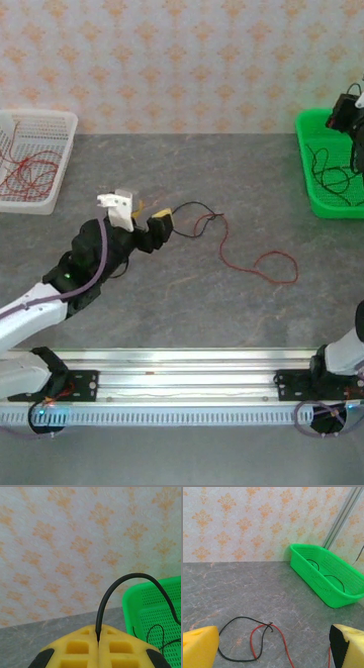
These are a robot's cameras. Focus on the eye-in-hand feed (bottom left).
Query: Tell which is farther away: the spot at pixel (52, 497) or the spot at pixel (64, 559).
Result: the spot at pixel (64, 559)
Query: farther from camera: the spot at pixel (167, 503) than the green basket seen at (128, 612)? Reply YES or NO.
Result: NO
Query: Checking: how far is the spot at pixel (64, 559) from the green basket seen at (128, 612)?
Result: 23.6 centimeters
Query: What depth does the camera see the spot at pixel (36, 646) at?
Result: 54.3 centimeters
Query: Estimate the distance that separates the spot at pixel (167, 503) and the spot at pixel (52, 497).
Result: 24.6 centimeters
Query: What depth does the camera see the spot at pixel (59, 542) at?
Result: 38.3 centimeters
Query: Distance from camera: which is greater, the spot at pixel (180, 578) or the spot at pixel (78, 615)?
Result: the spot at pixel (78, 615)
